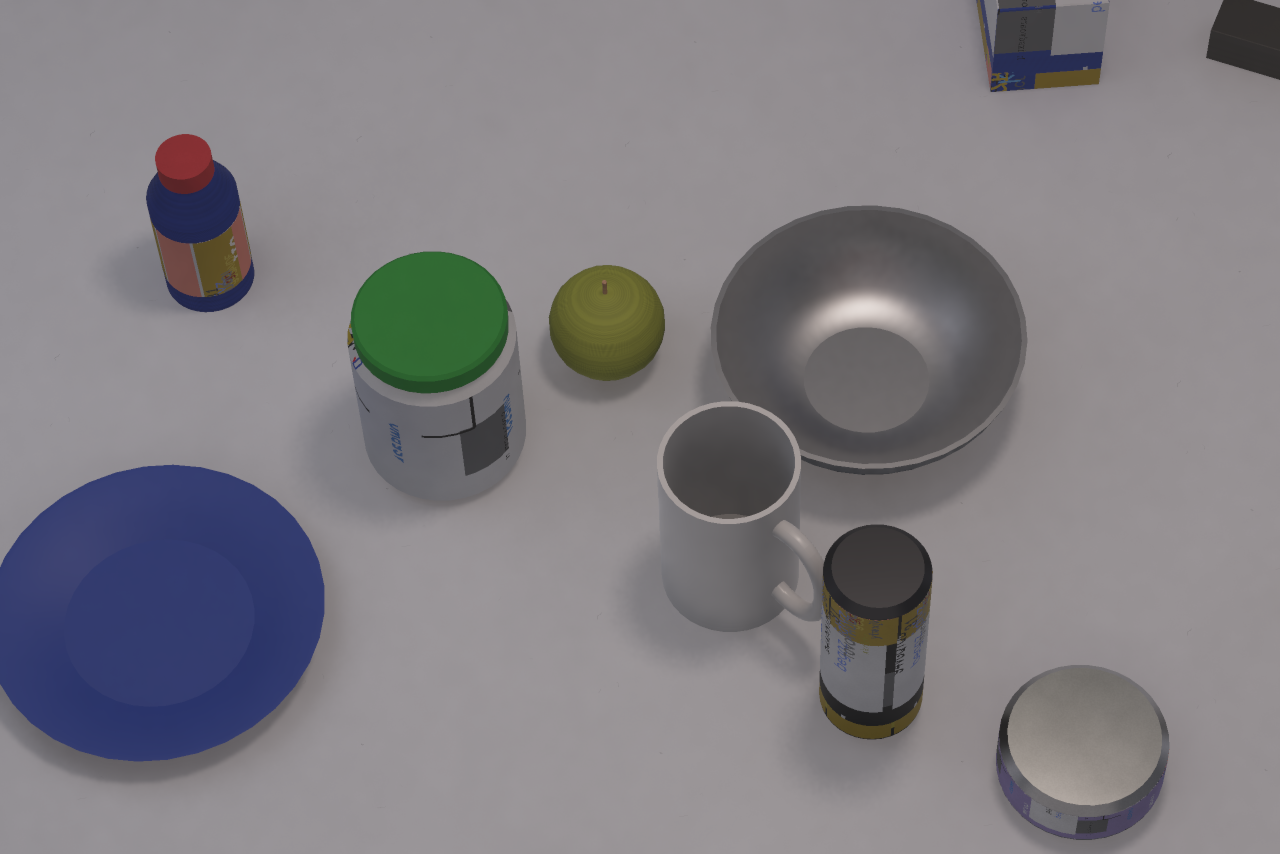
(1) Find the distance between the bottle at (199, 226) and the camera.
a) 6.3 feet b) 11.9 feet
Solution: a
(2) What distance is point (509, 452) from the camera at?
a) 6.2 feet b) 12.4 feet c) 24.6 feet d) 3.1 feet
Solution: a
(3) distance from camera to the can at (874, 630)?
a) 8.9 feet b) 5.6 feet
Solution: b
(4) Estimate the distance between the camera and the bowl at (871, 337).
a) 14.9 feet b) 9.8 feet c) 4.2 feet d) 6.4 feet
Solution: d
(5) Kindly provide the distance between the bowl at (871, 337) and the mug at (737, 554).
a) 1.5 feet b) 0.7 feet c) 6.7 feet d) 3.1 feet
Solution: b
